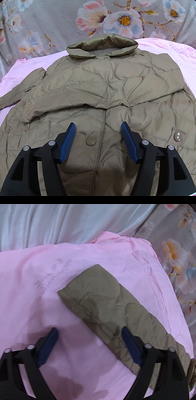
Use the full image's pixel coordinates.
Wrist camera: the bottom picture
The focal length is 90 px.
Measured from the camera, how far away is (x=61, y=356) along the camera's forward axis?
0.316 ft

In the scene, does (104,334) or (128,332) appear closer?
(128,332)

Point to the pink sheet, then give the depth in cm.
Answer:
[13, 294], 9.6 cm

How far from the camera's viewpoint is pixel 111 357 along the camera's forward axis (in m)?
0.123

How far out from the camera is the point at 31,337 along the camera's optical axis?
0.294 feet

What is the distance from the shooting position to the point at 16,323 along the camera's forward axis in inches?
3.33

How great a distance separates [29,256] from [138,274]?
0.855ft

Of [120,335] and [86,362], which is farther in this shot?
[120,335]

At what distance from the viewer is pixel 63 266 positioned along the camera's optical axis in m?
0.160

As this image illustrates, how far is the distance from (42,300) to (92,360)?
11.1 centimetres

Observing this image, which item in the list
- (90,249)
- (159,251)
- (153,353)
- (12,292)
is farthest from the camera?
(159,251)

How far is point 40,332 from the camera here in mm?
98

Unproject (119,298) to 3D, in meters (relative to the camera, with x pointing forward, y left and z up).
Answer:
(0.161, -0.038, 0.005)

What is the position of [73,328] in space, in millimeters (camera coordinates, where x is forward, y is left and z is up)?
(120, 33, -36)

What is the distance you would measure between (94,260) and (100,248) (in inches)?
2.12

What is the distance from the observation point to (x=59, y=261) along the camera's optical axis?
16.0 centimetres

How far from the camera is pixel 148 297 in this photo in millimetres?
209

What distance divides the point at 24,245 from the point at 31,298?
16.3cm
